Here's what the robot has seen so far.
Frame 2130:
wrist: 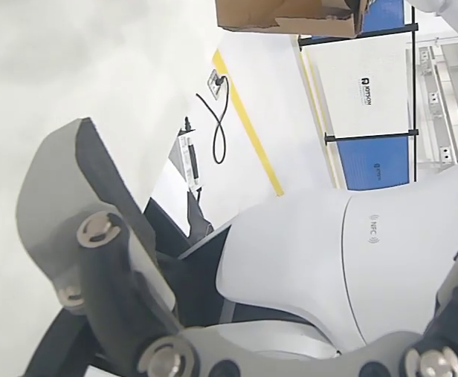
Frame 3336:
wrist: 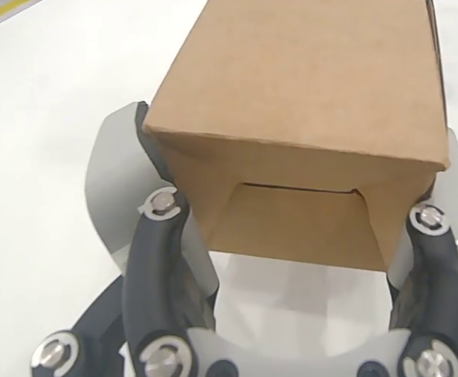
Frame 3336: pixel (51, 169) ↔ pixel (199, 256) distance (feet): 0.7
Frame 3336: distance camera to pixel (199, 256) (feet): 0.3
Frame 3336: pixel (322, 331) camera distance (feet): 0.6
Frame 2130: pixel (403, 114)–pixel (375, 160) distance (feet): 1.9
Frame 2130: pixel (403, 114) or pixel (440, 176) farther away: pixel (403, 114)
